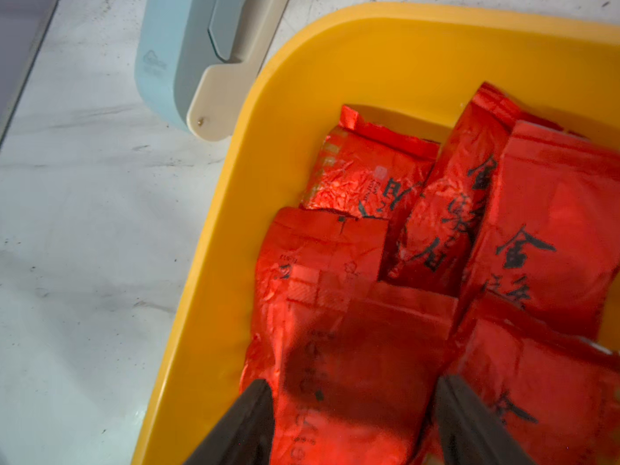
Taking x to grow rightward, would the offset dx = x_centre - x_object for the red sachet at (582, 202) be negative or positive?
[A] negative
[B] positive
[A] negative
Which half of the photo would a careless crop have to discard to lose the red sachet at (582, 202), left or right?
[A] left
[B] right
[B] right
